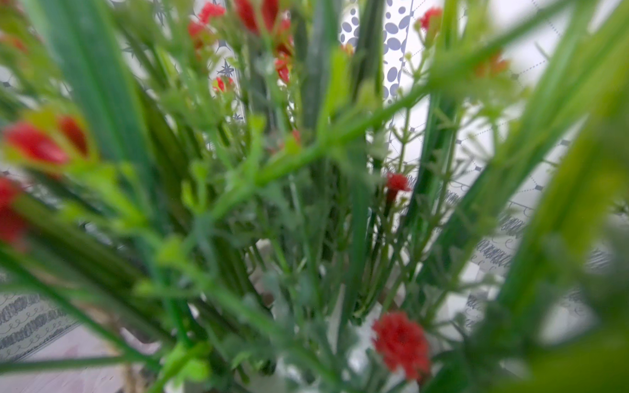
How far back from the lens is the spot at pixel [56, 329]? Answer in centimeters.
Around 48.4 centimeters
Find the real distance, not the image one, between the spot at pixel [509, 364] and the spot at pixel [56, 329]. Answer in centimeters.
Around 74.5 centimeters
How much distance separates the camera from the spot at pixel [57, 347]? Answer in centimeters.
Around 43.9 centimeters
